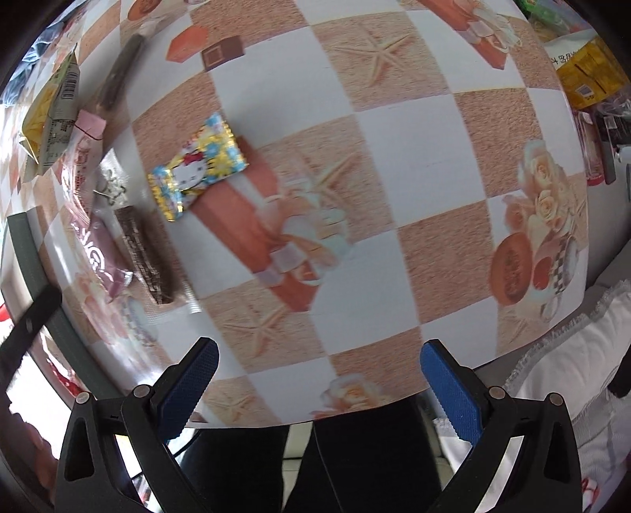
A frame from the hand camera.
1. Camera distance of point (464, 270)? Roughly is fine. Say it as you would aloud.
Twelve centimetres.
2. From the camera's point of view, is point (433, 246) more than 15 centimetres away? Return a boolean.
False
3. Taking depth into account, what's the distance between point (313, 358) and point (518, 197)? Roughly is fine. Say it as you would aloud.
Sixteen centimetres.
4. Estimate how far point (433, 246) lies from point (312, 195) in the physical scene. Roughly is fine. Say it as you would aloud.
Six centimetres.
5. Find the distance between point (220, 349) and the camera. Roughly is fine. Say it as you would aloud.
Fourteen centimetres.
